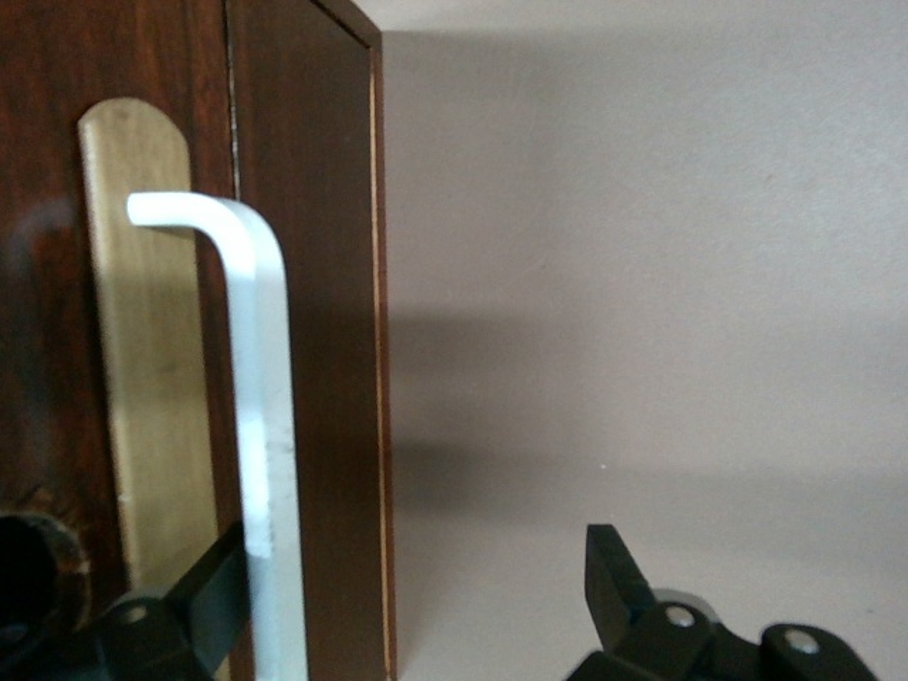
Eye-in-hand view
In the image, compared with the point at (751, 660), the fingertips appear higher.
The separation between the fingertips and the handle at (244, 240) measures 0.103 meters.
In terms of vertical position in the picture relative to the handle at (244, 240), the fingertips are further down.
